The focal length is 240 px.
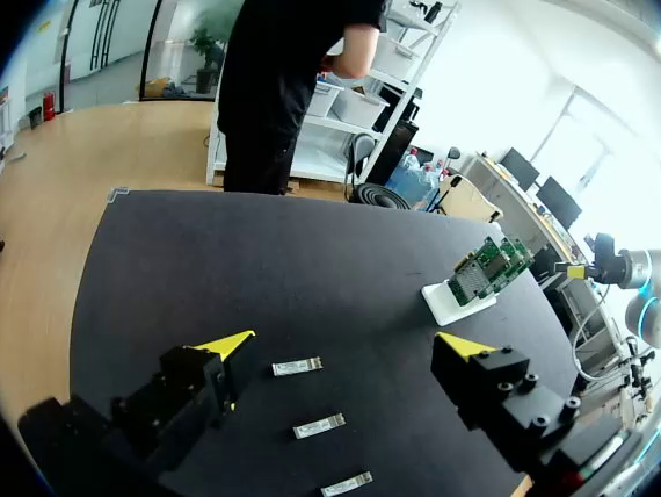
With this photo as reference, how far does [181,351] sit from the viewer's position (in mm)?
76

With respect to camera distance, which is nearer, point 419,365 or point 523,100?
point 419,365

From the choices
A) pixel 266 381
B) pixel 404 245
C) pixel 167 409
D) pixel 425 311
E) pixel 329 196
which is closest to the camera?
pixel 167 409

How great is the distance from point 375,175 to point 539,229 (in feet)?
7.23

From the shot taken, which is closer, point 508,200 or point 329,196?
point 329,196

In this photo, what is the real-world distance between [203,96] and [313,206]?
309.3 centimetres

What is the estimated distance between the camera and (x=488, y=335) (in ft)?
1.29

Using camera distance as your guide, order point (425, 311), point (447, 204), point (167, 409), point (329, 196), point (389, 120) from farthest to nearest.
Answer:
point (329, 196)
point (447, 204)
point (389, 120)
point (425, 311)
point (167, 409)

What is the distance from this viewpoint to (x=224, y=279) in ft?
0.94

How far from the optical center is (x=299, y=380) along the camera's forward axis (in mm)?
241

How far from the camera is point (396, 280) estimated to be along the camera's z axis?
1.332 ft

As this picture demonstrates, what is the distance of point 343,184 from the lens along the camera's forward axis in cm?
206.3

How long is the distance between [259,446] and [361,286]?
0.27 meters

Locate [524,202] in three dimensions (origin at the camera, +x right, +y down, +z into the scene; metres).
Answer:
(2.029, -0.483, 1.930)

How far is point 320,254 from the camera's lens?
380mm

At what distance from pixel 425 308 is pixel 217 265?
332 millimetres

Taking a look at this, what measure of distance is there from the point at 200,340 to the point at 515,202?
3.46 metres

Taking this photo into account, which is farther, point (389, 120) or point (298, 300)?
point (389, 120)

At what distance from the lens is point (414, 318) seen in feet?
1.19

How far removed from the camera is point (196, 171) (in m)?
1.50

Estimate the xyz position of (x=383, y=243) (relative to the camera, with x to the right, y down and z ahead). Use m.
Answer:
(0.101, -0.010, 0.460)

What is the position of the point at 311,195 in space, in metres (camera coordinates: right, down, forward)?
(-0.144, -0.393, 1.789)

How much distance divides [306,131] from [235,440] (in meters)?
2.05
